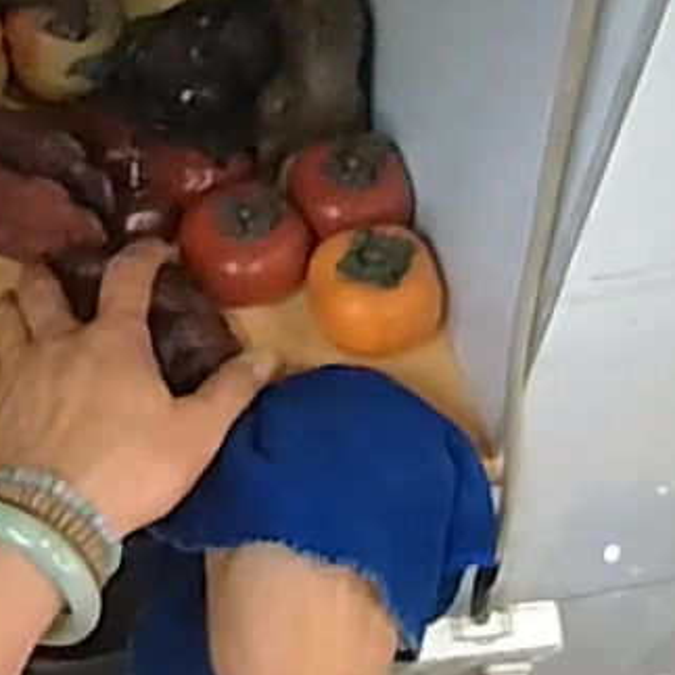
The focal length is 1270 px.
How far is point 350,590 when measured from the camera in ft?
1.535

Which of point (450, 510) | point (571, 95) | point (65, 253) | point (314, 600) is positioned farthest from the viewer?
point (65, 253)

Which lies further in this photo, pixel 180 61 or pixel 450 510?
pixel 180 61

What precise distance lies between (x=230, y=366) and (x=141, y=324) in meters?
0.045

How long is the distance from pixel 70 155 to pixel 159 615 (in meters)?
0.221

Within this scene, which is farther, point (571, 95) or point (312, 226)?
point (312, 226)

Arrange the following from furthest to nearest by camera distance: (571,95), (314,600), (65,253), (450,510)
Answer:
(65,253) > (450,510) > (314,600) > (571,95)

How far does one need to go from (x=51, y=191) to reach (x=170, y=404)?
0.143 m

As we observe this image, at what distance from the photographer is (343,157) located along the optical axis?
0.595 metres

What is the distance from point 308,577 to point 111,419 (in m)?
0.093

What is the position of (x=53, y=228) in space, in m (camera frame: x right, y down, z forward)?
(-0.132, -0.050, 0.582)

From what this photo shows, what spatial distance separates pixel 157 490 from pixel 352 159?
20.8 cm

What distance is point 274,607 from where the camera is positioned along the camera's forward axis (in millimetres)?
461

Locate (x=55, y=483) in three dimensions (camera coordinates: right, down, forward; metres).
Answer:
(-0.096, 0.050, 0.427)

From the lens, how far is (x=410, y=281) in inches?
21.99

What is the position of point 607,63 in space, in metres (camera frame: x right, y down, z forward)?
(0.081, -0.083, 0.388)

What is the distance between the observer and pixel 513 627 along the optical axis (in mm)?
633

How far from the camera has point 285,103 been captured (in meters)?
0.609

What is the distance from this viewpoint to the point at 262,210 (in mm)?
566

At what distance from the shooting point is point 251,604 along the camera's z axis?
1.529 ft

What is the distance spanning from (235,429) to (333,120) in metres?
0.182

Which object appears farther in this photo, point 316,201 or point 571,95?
point 316,201

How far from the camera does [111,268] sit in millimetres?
525
